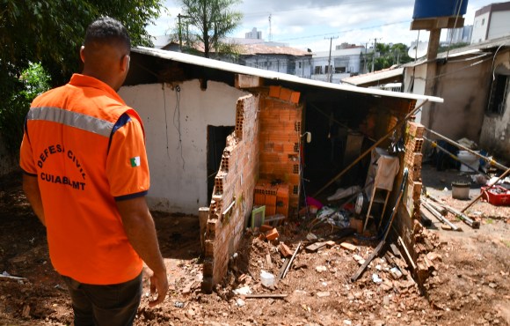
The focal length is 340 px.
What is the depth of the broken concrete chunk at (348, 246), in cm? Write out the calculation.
Opposite edges: (340, 243), (356, 249)
Physical size: about 33.4 cm
Apparent size = sqrt((356 - 340)^2 + (249 - 243)^2) = 17 px
Depth = focal length * physical size / apparent size = 340 * 33.4 / 17 = 668.0 cm
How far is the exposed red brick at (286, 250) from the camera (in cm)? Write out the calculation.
Opposite edges: (279, 242), (291, 256)
Physical size: about 33.1 cm
Apparent size = sqrt((291 - 279)^2 + (256 - 242)^2) = 18 px
Depth = focal length * physical size / apparent size = 340 * 33.1 / 18 = 625.2 cm
